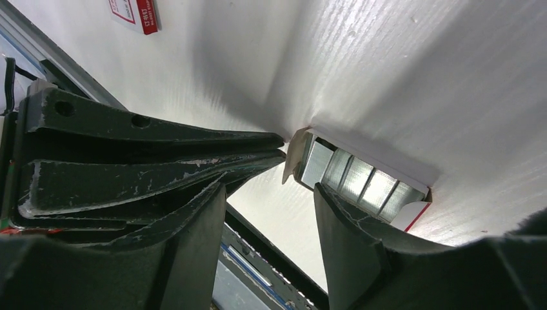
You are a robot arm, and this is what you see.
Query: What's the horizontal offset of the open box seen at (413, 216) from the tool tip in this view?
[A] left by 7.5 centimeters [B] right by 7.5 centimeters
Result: B
